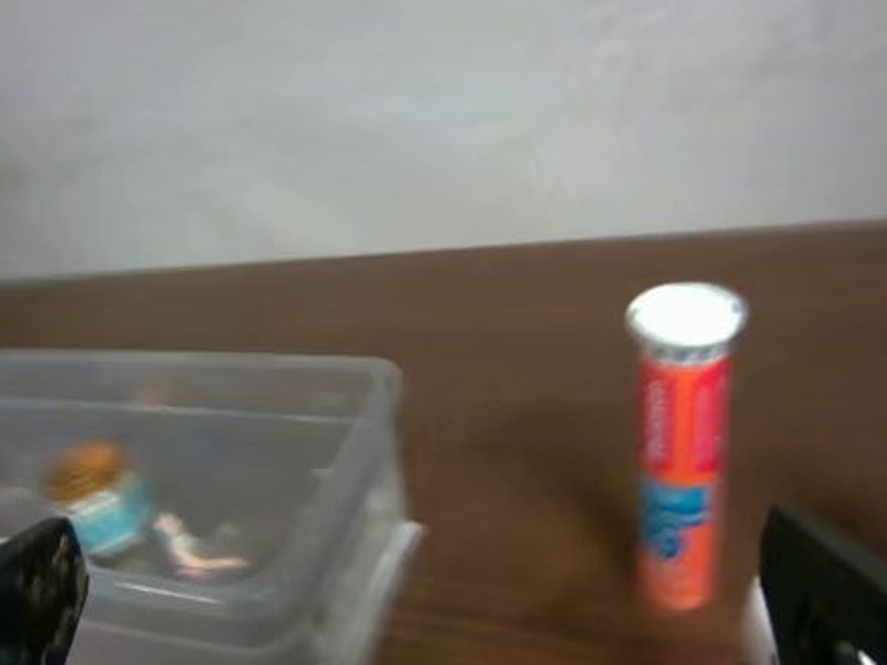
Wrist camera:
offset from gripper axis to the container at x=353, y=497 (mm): 17 left, then 89 down
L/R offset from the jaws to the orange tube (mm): 99 right
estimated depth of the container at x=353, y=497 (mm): 238
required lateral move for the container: left
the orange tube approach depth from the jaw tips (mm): 114
